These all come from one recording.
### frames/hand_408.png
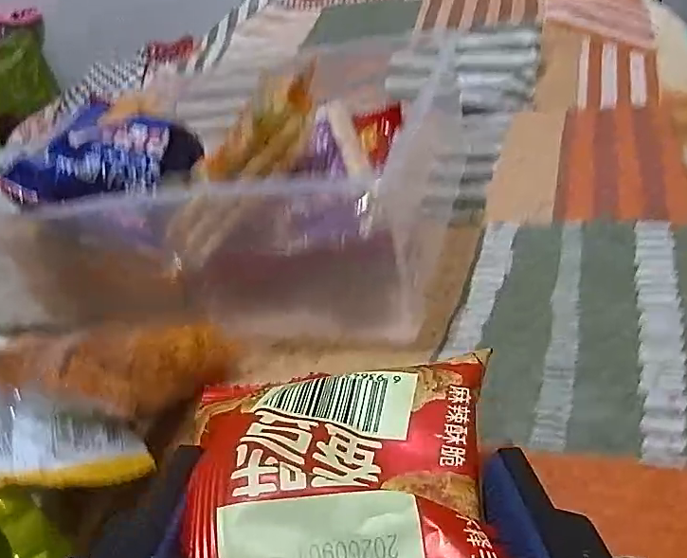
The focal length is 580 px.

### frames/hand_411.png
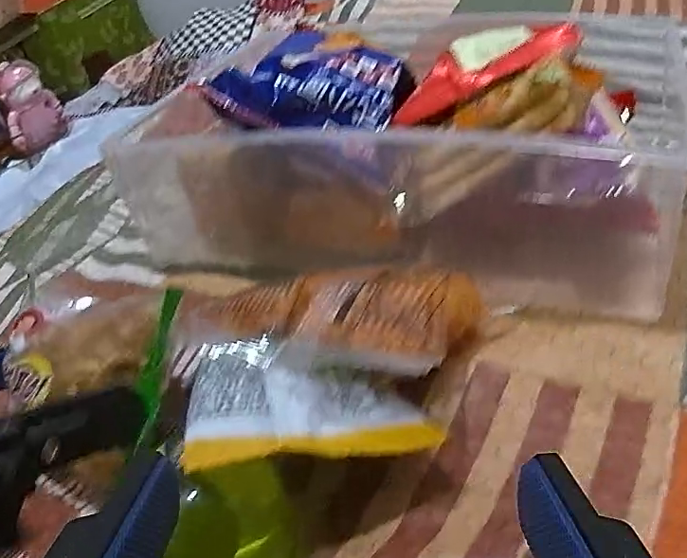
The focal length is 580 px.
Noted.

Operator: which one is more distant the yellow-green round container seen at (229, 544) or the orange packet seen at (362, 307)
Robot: That would be the orange packet.
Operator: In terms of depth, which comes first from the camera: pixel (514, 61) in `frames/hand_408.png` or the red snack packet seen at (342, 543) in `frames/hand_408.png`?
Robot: The closer one is the red snack packet seen at (342, 543) in `frames/hand_408.png`.
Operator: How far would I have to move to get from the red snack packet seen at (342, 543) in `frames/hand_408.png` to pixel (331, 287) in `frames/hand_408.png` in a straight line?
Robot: The distance is about 13.0 cm.
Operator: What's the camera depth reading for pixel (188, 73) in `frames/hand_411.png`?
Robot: Roughly 105.3 cm.
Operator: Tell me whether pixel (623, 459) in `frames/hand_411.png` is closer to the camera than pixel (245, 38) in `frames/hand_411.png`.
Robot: Yes.
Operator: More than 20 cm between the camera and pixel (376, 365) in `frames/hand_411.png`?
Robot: No.
